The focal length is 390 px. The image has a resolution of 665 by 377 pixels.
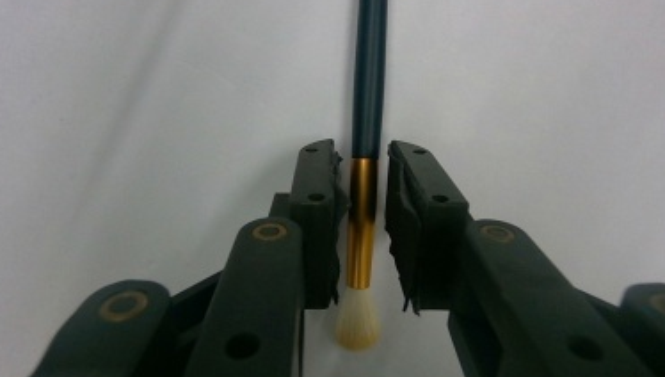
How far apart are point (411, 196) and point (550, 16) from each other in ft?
0.248

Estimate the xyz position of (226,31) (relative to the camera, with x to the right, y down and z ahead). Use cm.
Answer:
(-2.8, -4.1, 10.1)

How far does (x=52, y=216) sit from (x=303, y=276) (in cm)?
7.4

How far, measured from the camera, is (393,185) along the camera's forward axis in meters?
0.094

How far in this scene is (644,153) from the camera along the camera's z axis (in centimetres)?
12.1

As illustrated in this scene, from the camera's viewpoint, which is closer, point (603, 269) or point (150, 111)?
point (150, 111)

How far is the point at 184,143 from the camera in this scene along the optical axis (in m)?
0.102

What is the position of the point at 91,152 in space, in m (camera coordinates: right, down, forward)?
(-0.062, -0.009, 0.100)

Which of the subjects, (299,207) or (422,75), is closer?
(299,207)

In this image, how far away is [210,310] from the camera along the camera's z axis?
2.19 inches

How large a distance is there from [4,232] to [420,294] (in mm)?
104

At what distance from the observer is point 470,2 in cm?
10.9

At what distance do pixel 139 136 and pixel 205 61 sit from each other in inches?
1.02

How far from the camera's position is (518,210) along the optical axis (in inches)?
4.58

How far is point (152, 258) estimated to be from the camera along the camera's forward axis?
0.340 feet

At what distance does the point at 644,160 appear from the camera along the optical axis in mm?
121
